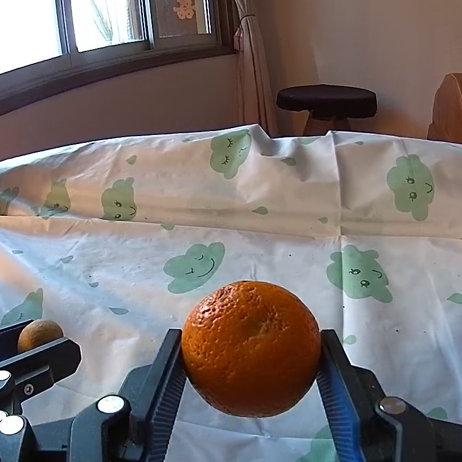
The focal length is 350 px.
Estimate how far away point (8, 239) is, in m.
0.31
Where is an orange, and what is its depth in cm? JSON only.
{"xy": [249, 339], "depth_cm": 9.5}
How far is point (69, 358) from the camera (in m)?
0.14
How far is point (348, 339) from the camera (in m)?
0.19
